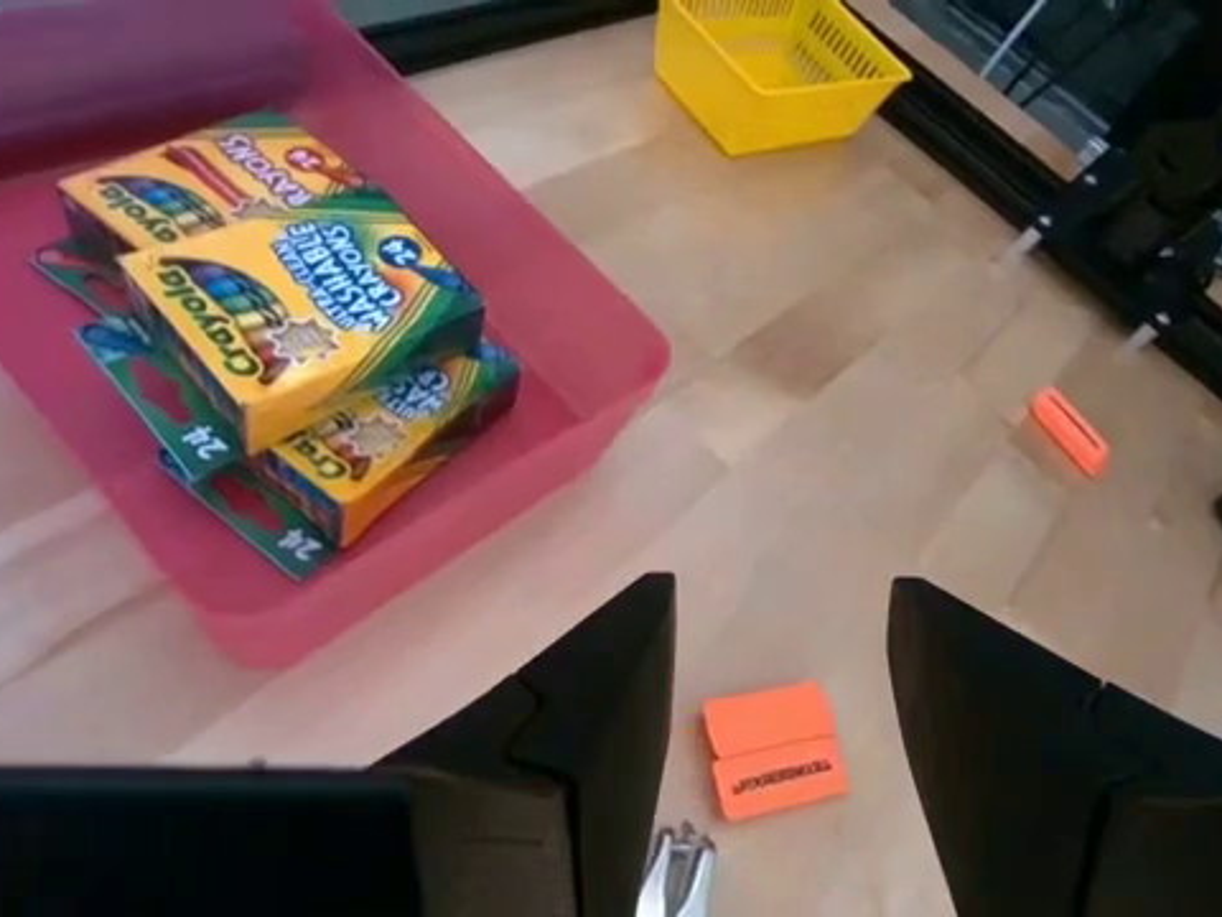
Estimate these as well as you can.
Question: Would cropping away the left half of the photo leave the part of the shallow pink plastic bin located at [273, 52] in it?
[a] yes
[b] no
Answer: b

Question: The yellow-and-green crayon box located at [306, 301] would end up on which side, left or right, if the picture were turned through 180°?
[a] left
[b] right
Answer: b

